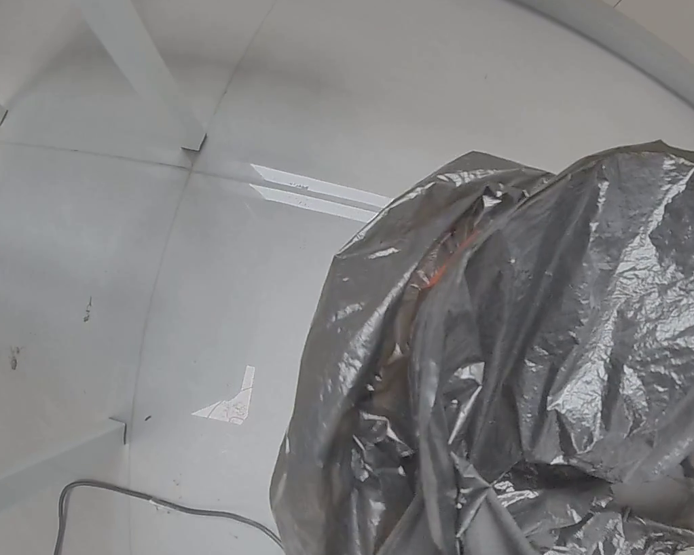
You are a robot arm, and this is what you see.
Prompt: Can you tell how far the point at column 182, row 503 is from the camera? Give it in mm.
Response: Maybe 343 millimetres.

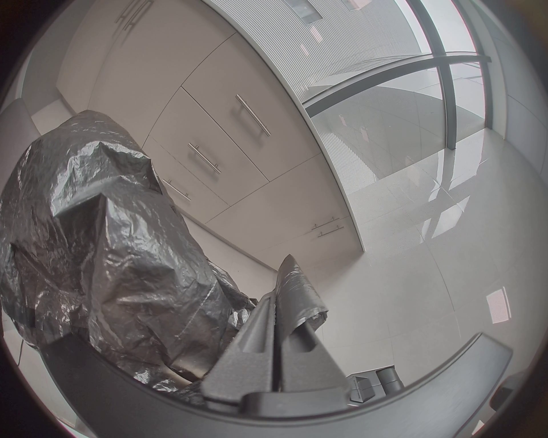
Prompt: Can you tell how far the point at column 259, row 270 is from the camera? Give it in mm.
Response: Maybe 1166 millimetres.

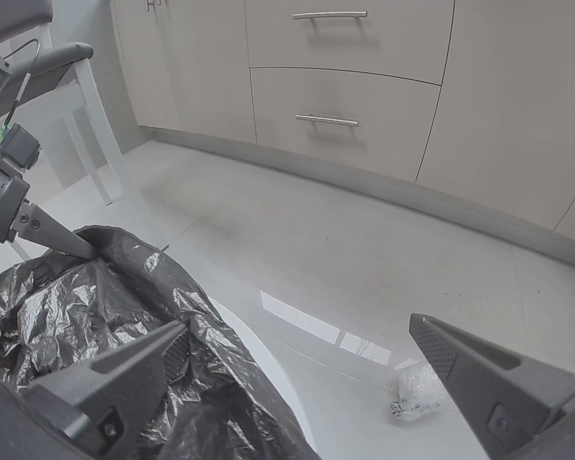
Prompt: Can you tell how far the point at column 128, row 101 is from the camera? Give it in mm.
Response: Maybe 849 millimetres.

